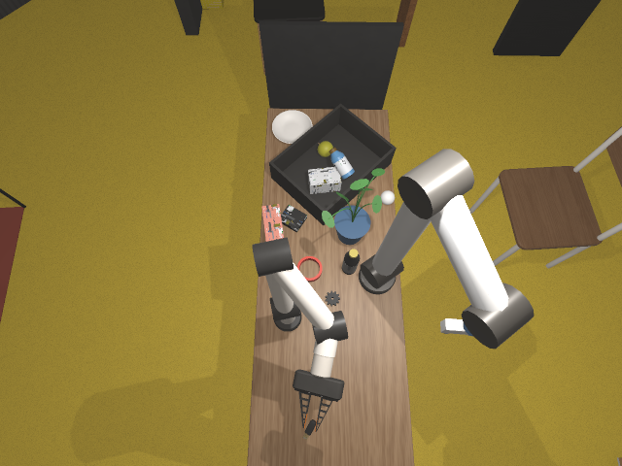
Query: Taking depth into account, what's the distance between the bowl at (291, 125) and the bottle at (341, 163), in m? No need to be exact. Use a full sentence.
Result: distance from the bowl at (291, 125) to the bottle at (341, 163) is roughly 0.4 meters
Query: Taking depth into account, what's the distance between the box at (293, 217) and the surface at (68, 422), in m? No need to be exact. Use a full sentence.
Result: distance from the box at (293, 217) to the surface at (68, 422) is roughly 1.6 meters
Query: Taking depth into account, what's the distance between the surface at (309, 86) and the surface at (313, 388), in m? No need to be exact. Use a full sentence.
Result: distance from the surface at (309, 86) to the surface at (313, 388) is roughly 1.3 meters
